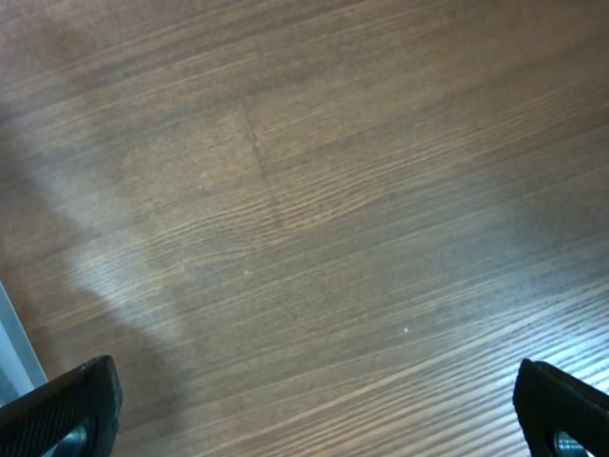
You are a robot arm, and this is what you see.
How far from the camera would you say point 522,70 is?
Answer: 29.6 cm
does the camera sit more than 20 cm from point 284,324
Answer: yep
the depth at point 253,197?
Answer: 29.7 cm
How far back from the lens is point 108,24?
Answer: 30.4 cm
